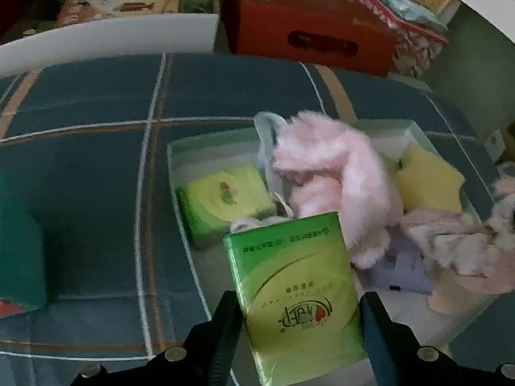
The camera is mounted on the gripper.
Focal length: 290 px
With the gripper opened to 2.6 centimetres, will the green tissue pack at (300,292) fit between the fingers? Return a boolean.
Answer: false
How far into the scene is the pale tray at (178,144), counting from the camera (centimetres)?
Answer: 22.0
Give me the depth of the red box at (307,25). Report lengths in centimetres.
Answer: 44.0
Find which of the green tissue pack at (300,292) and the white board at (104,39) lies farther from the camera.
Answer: white board
